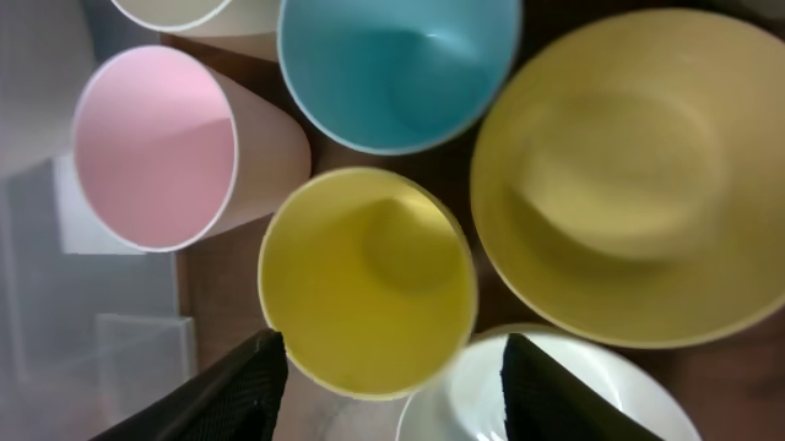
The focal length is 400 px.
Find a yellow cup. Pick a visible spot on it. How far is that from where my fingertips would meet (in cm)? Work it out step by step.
Where the fingertips would meet: pixel (388, 364), depth ≈ 9.5 cm
Yellow cup: pixel (366, 281), depth ≈ 20.4 cm
Forward = object depth - fingertip depth = 20.4 - 9.5 = 10.9 cm
Right of the fingertips ≈ -1.1 cm
Down from the fingertips ≈ -0.3 cm
Total distance = √(forward² + right² + down²) = √(10.9² + (-1.1)² + (-0.3)²) = 11.0 cm
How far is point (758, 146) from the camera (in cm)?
15.2
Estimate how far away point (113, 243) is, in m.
0.26
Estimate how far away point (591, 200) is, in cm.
18.4
